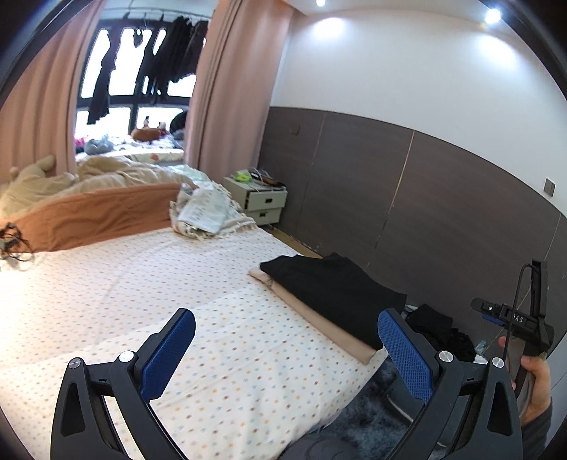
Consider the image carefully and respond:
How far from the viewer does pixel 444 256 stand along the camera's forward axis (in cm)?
109.8

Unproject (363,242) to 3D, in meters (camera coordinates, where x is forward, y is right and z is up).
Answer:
(1.511, 0.572, 0.020)

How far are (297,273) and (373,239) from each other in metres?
1.038

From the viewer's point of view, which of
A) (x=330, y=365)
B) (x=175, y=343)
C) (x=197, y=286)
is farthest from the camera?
(x=197, y=286)

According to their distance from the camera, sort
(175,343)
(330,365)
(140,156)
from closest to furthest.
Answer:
(175,343), (330,365), (140,156)

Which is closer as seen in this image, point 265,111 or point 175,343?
point 175,343

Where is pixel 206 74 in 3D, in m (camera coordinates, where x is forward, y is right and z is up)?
(1.169, -0.579, 1.275)

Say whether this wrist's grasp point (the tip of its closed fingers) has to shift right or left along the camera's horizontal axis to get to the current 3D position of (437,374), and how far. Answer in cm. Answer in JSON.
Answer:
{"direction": "right", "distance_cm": 5.8}

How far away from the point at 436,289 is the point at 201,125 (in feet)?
6.776

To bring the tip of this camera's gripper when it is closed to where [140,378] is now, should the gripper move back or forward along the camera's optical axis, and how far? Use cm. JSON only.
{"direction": "back", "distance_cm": 7.4}

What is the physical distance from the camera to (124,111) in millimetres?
1564

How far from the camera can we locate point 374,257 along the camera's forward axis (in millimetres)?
1463

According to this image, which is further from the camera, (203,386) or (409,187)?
(409,187)

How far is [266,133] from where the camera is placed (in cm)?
194.9

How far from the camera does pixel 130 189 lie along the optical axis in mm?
784

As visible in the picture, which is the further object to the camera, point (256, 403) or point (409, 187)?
point (409, 187)

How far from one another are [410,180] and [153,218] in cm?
145.4

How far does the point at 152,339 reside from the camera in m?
0.076

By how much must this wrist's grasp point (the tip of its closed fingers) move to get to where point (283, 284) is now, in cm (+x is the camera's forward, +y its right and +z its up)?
(46.4, -0.2, -7.2)

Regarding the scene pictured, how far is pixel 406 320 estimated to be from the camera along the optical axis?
109.6 cm

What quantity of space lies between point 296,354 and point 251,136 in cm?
189.4

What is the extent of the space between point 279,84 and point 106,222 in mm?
1938

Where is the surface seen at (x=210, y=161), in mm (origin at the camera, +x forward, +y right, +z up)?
(1647, -613, 704)

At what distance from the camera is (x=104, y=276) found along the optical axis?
0.514 meters

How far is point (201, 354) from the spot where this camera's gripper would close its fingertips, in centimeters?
38.4

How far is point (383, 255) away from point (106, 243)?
1.586m

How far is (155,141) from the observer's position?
1733 millimetres
